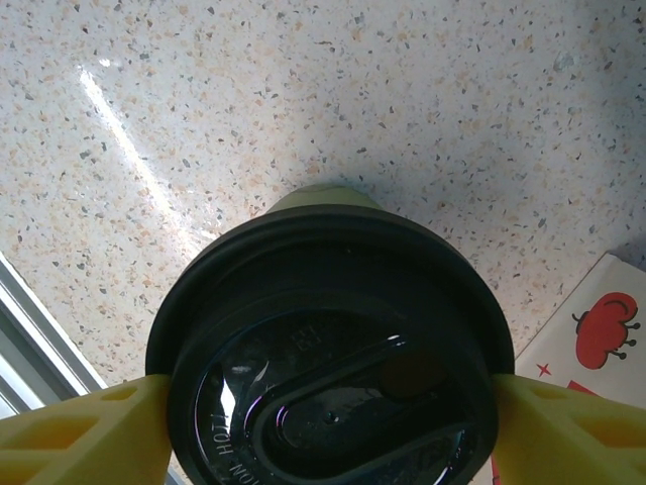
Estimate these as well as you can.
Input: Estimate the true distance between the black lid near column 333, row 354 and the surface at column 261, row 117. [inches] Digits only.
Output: 5
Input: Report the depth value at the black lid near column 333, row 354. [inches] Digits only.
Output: 3
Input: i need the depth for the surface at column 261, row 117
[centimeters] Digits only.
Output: 18
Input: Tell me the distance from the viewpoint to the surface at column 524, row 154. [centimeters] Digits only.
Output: 18
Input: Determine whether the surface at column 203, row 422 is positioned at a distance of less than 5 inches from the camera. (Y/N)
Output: Y.
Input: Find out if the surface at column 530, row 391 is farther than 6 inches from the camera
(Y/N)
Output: N.
